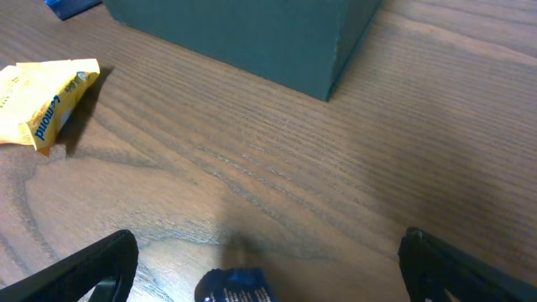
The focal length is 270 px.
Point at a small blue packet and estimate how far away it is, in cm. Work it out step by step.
Position in the image: (233, 284)
Opposite edges: (197, 285), (268, 285)
Size in pixels = 268 - 197 = 71 px
True size ≈ 3.1 cm
Depth = focal length × true size / size in pixels = 270 × 3.1 / 71 = 11.8 cm
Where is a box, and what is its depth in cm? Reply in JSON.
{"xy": [289, 40], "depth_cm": 15.4}
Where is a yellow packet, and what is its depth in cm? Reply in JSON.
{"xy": [44, 87], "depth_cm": 17.5}
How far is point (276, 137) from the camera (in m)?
0.175
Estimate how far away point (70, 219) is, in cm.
15.8
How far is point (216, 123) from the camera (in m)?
0.183
